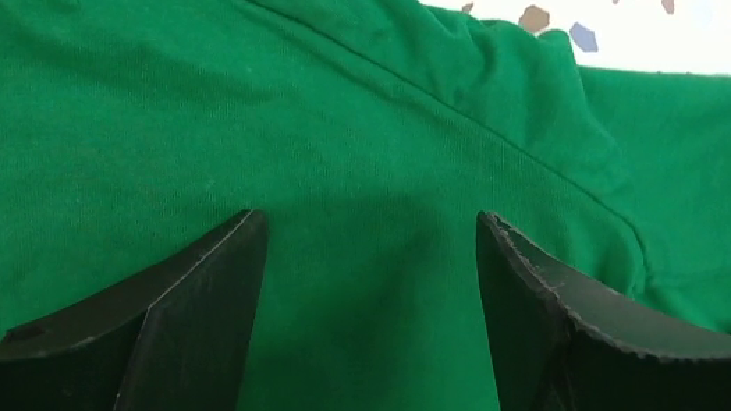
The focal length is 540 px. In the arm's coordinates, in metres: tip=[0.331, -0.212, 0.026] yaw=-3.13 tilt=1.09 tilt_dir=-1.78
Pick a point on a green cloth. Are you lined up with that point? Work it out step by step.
Green cloth: pixel (164, 68)
Going straight down, the gripper lands at: (358, 226)
Error right in the picture: about -0.055 m
Error up in the picture: about 0.039 m
Picture right, in the arm's axes = (cos(yaw), sin(yaw)) = (cos(-3.13), sin(-3.13)) = (-1.000, -0.012)
Picture up, in the arm's axes = (-sin(yaw), cos(yaw)) = (0.012, -1.000)
Move = error right * picture right + error up * picture up = -0.055 * (-1.000, -0.012) + 0.039 * (0.012, -1.000) = (0.055, -0.038) m
New position = tip + move = (0.331, -0.212) + (0.055, -0.038) = (0.386, -0.250) m
Length of the move = sqrt(0.055^2 + (-0.038)^2) = 0.067 m
Lined up (within 0.02 m)? 0.067 >= 0.02, so no
